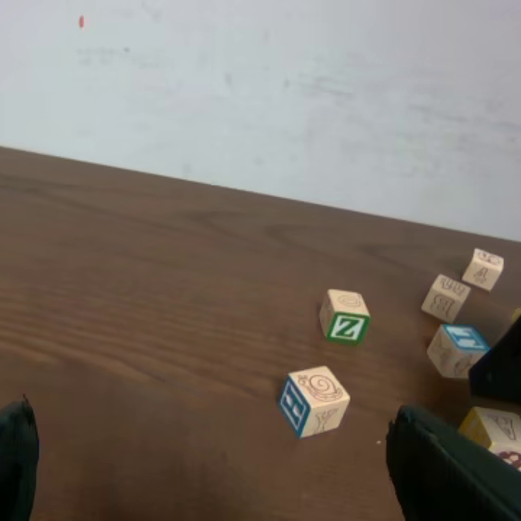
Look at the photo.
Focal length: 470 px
> right or left: where does the animal block at pixel [447, 295] have to go to get to the ball block at pixel [345, 317]?
left
> After the gripper moves 10 cm in its pointing direction, are the fingertips short of the point level with the ball block at pixel [345, 317]? (yes/no)
yes
